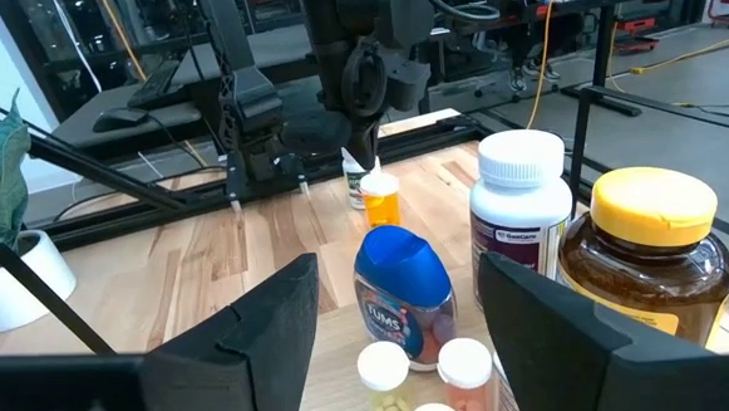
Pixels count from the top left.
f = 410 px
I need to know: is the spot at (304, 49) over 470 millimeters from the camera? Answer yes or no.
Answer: Yes.
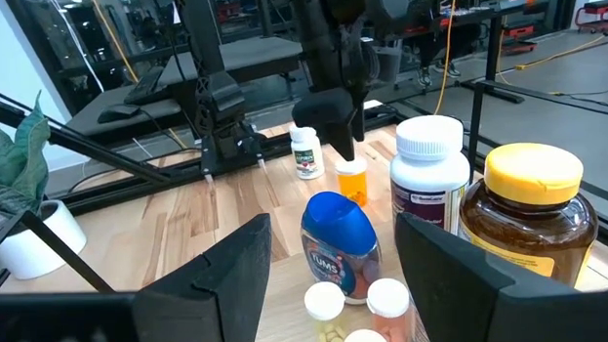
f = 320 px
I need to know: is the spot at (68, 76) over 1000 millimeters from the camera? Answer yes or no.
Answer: Yes.
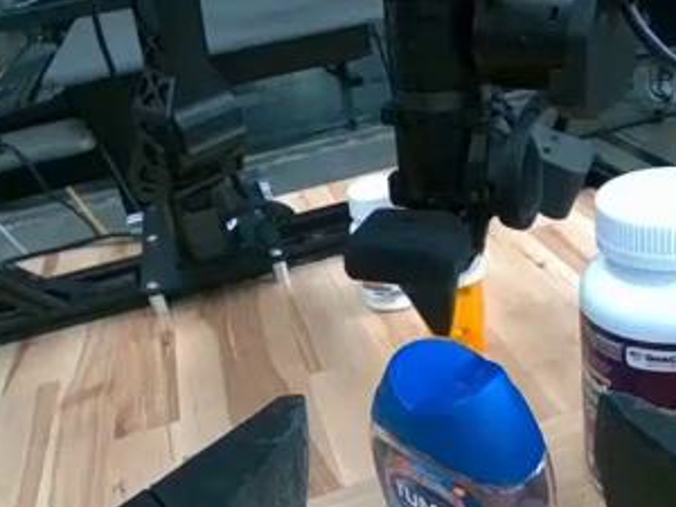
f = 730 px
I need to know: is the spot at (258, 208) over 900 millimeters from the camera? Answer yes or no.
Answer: No.
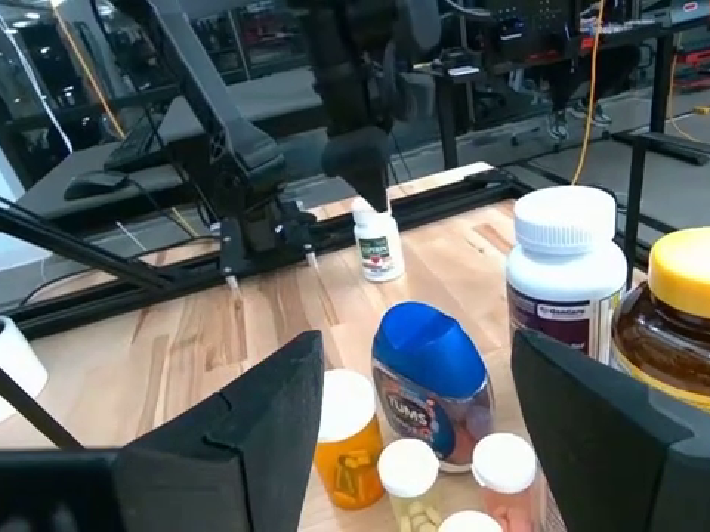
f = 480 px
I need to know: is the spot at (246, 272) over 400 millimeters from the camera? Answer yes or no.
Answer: Yes.
